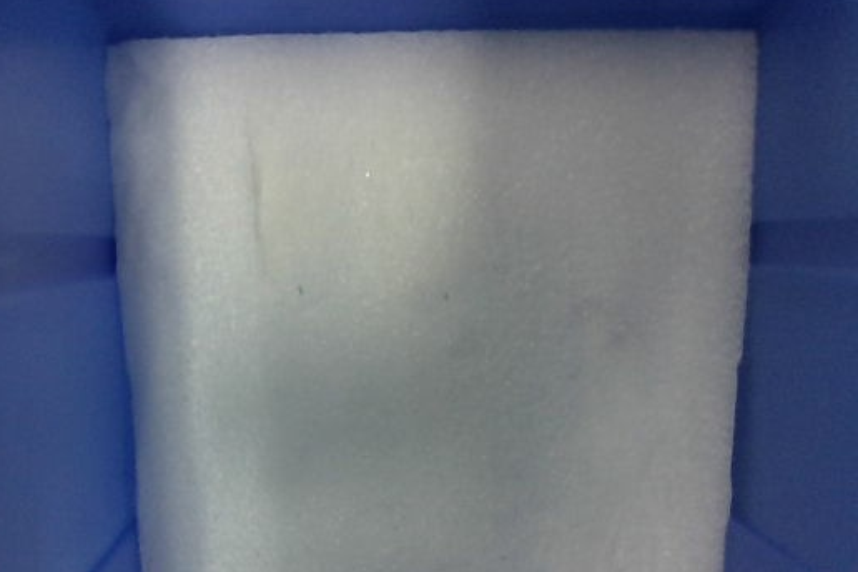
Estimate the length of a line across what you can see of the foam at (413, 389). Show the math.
Real span ≈ 17.0 cm
Endpoints: (133, 389), (734, 389)
Span in pixels = 734 - 133 = 601 px
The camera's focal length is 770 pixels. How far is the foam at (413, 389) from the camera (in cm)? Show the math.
Distance = focal length × real span / span in pixels = 770 × 17.0 / 601 = 21.8 cm
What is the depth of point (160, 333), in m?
0.217
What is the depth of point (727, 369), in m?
0.216
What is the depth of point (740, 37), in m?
0.206
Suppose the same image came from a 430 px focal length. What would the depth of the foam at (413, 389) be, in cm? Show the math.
Distance = focal length × real span / span in pixels = 430 × 17.0 / 601 = 12.2 cm
